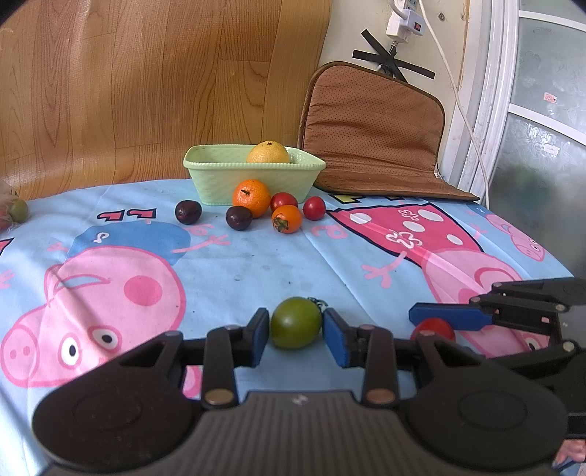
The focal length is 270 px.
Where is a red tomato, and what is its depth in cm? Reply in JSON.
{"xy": [314, 207], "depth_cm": 28.9}
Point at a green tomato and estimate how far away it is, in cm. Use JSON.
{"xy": [296, 321], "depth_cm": 14.0}
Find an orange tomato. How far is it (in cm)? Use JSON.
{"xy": [288, 217], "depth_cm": 25.3}
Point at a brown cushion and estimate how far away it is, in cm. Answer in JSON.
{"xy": [375, 129], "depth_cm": 49.9}
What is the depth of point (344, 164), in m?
0.500
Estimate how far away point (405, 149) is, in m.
0.554
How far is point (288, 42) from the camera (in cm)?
35.2
